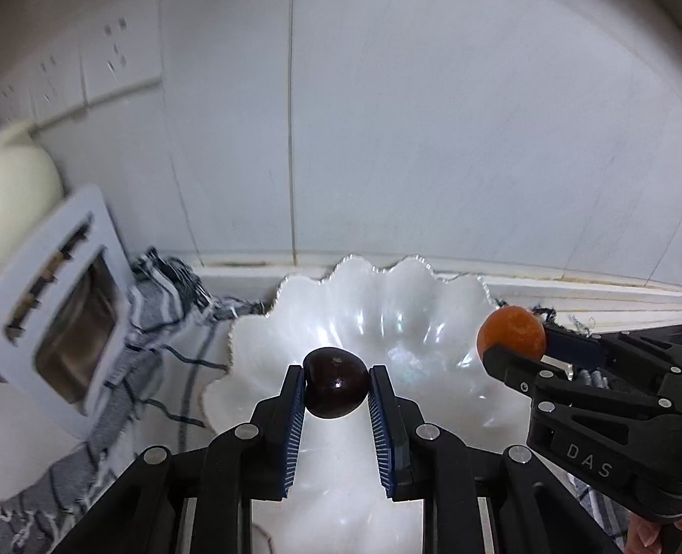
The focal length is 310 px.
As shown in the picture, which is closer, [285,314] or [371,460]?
[371,460]

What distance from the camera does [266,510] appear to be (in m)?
0.140

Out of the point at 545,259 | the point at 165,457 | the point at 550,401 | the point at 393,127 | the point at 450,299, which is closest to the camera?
the point at 165,457

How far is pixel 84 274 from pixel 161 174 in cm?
12.1

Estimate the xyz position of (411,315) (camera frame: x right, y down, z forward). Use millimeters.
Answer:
(70, 38, 296)

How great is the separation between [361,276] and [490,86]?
8.32 inches

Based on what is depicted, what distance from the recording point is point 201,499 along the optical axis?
4.8 centimetres

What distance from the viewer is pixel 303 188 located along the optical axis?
26.5cm

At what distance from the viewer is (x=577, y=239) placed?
296 mm

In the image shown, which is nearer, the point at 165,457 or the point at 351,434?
the point at 165,457

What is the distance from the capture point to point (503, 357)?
0.144 meters

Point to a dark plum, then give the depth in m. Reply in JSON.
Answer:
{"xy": [336, 389], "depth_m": 0.109}

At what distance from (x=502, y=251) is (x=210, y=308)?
12.47 inches

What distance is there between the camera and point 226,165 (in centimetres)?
24.5

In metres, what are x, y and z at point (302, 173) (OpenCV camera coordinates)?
(-0.032, -0.090, 0.255)

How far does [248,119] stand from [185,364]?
229 millimetres

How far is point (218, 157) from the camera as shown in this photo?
23.9 cm

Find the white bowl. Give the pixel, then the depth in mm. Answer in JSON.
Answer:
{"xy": [390, 301], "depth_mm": 295}

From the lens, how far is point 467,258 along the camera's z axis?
32.0cm
